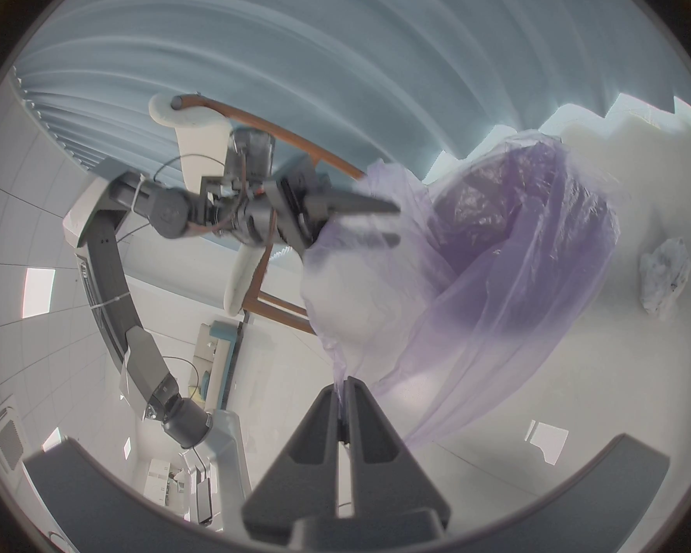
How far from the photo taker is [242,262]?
34.3cm

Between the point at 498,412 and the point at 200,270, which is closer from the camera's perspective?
the point at 498,412

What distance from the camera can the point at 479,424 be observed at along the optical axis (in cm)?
27.7

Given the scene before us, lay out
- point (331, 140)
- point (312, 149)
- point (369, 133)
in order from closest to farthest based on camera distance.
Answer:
point (312, 149), point (369, 133), point (331, 140)

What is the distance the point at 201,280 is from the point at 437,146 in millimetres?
4083

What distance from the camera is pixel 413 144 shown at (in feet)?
1.788

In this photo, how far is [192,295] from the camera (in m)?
3.206

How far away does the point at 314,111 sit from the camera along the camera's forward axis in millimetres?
538

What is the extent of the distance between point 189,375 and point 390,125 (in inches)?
183.80

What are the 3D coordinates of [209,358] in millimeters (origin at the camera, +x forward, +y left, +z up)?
(3220, 2609, -1545)

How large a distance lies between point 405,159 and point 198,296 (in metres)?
4.062

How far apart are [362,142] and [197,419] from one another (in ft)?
2.853

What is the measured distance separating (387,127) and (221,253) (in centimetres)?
382.7

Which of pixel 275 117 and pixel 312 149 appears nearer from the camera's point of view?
pixel 312 149

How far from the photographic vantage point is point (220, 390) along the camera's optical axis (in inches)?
119.95

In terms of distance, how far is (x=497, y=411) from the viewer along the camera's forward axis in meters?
0.263

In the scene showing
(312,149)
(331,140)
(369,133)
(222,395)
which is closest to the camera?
(312,149)

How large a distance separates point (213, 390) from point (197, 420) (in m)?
3.942

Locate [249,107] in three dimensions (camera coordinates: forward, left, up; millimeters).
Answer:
(505, 316, 557)

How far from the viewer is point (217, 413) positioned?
1.022 feet

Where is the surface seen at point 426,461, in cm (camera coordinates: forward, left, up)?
(31.2, -17.4, -39.4)

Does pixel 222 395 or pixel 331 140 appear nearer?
pixel 331 140

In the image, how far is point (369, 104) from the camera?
46.1 centimetres
